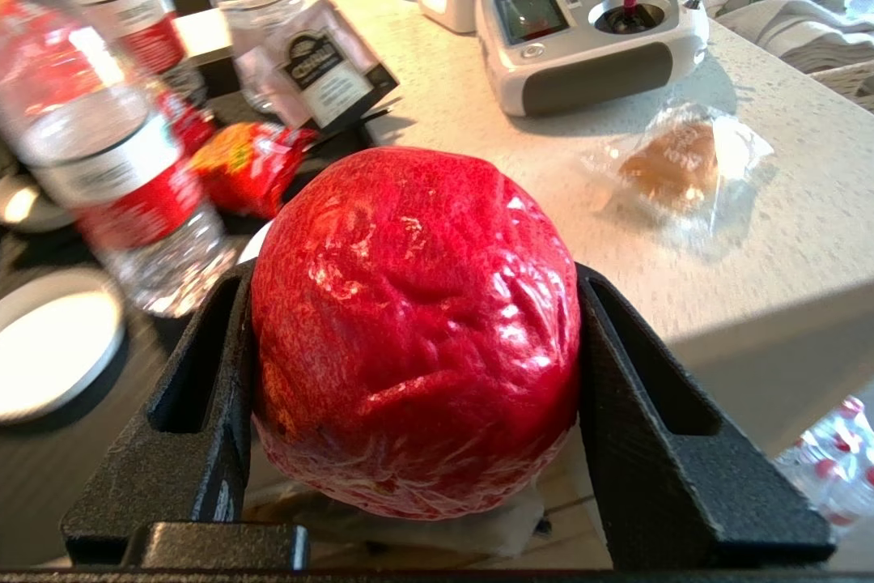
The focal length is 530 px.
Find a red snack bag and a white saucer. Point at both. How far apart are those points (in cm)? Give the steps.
Red snack bag: at (245, 166), depth ≈ 35.6 cm
White saucer: at (30, 344), depth ≈ 34.4 cm
Difference across the image ≈ 18.4 cm
Depth difference = 35.6 - 34.4 = 1.2 cm
Straight-line distance = sqrt(difference across the image^2 + depth difference^2) = sqrt(18.4^2 + 1.2^2) = 18.4 cm
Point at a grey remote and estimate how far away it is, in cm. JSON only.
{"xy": [577, 49], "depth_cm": 37.4}
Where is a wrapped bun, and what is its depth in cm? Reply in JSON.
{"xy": [674, 166], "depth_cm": 32.4}
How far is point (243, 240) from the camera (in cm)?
36.9
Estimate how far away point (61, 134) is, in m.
0.235
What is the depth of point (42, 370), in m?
0.328
